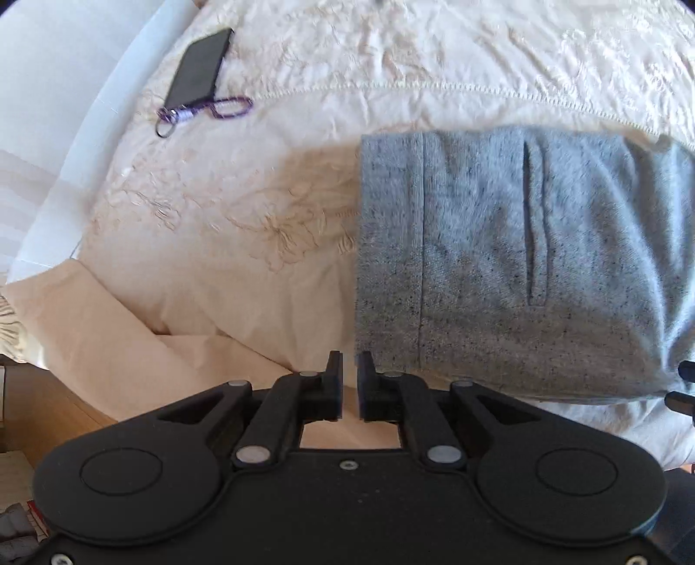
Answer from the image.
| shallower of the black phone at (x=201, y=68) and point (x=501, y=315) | point (x=501, y=315) |
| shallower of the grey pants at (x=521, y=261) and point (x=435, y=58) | grey pants at (x=521, y=261) |
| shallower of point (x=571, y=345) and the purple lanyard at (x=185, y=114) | point (x=571, y=345) |
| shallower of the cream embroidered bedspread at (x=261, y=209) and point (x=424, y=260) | point (x=424, y=260) |
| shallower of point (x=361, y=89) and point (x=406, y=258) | point (x=406, y=258) |
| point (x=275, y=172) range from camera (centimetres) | 25.9 |
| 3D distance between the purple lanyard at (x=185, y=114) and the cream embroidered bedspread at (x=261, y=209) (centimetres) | 18.8 |
